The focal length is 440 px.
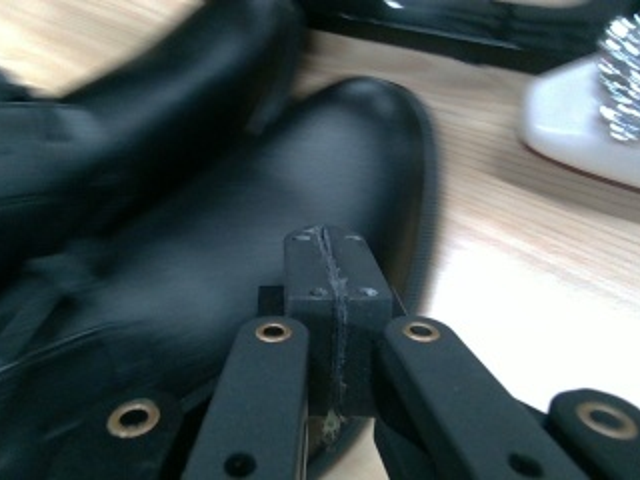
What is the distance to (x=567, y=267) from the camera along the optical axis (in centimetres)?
16.2

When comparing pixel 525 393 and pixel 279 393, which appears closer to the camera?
pixel 279 393

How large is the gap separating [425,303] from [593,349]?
5.5 cm

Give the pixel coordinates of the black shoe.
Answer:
(193, 271)

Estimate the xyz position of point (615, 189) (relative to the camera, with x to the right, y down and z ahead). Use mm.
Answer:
(109, -19, 170)

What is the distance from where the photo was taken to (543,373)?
149mm

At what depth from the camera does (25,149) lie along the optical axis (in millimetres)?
140

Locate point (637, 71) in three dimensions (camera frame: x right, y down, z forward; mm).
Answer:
(100, -53, 145)

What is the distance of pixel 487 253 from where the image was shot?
172 mm

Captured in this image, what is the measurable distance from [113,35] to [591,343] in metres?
0.35

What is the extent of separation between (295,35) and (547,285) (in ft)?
0.55

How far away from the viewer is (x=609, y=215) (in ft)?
0.55

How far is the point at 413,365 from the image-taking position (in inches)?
2.58

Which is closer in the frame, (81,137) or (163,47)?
(81,137)

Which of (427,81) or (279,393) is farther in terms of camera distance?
(427,81)

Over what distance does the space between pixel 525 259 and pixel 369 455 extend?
9.0 centimetres

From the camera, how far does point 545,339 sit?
6.06 inches

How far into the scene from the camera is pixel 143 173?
170 mm
